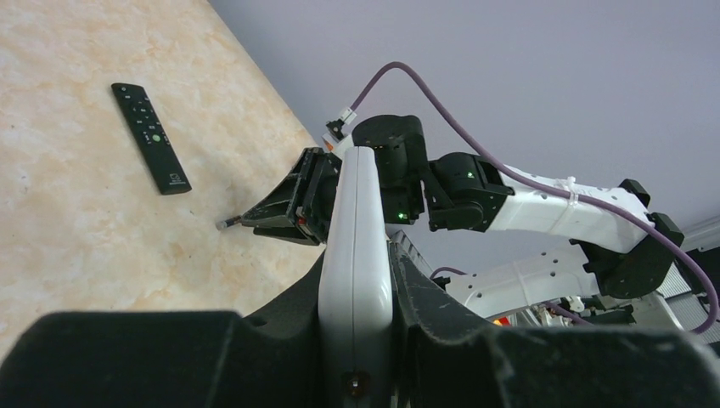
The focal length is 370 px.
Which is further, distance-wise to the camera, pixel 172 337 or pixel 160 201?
pixel 160 201

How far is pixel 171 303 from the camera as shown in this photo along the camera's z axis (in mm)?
379

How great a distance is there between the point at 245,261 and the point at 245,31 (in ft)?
1.806

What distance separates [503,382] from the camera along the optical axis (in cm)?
3.6

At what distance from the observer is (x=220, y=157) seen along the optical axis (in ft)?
1.765

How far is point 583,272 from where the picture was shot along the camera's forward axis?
18.20 inches

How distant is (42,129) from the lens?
36.1 cm

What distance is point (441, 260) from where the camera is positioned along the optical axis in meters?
0.906

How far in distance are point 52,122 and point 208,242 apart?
199mm

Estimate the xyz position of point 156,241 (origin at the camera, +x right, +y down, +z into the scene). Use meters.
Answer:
(-0.229, 0.041, 0.398)

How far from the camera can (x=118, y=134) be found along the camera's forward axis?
423 mm

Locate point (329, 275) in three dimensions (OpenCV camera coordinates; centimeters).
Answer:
(-0.9, 1.7, 8.5)

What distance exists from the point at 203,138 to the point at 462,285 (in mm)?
432

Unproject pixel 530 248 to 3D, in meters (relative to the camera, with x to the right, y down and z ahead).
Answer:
(0.374, 0.101, 0.832)

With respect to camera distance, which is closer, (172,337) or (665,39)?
(172,337)

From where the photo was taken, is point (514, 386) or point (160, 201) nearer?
point (514, 386)

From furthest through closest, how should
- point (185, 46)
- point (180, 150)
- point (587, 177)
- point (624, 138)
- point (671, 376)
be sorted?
point (587, 177) → point (624, 138) → point (185, 46) → point (180, 150) → point (671, 376)

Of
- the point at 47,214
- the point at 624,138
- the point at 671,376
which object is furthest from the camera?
the point at 624,138

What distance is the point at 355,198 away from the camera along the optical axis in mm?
127

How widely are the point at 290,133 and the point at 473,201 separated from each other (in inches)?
17.90

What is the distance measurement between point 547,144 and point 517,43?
0.668ft

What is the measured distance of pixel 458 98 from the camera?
0.733 m

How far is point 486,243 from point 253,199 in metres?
0.553
